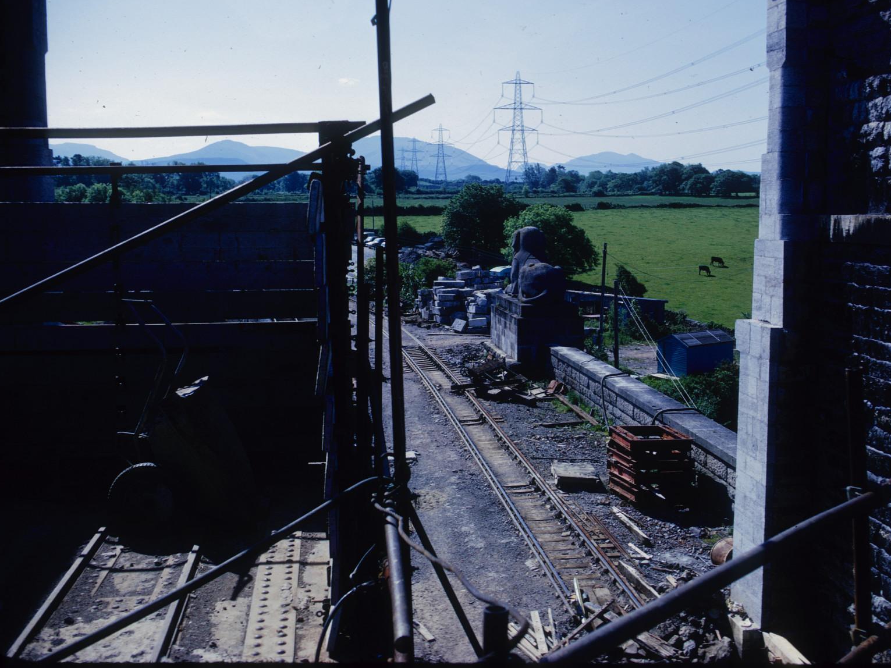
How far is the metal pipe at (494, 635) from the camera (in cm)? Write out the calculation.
Endpoints: (496, 604), (496, 659)
True size ≈ 17.3 cm
Apparent size = 659 - 604 = 55 px
Focal length ≈ 700 px
Depth = focal length * true size / apparent size = 700 * 17.3 / 55 = 220.2 cm
